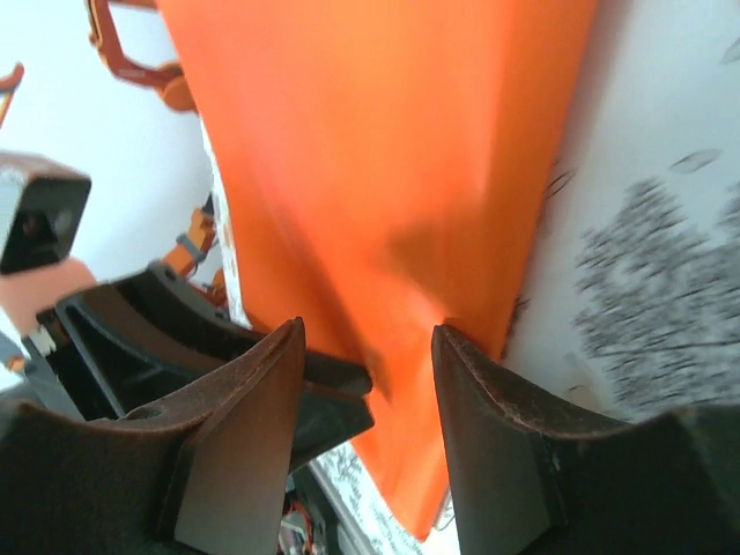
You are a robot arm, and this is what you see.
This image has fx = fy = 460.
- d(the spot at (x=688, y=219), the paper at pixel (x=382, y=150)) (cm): 9.2
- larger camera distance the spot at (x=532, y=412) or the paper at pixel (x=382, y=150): paper at pixel (x=382, y=150)
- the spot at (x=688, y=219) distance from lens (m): 0.083
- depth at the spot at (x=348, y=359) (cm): 20.0
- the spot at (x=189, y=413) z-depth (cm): 7.5
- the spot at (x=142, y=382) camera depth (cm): 16.9
